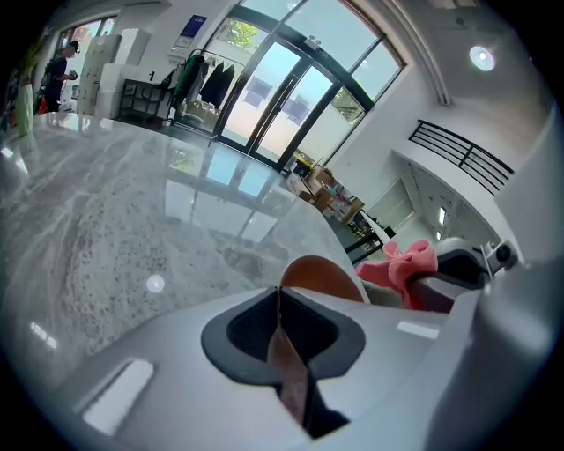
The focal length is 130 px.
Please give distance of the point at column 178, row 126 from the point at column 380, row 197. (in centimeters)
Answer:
583.1 cm
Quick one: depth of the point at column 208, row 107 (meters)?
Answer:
1.967 m
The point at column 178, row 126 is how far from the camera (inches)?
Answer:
78.2 in
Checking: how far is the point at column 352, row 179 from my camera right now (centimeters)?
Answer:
325.1 cm
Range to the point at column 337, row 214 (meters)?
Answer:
3.151 m
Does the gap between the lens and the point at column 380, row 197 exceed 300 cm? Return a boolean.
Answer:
True
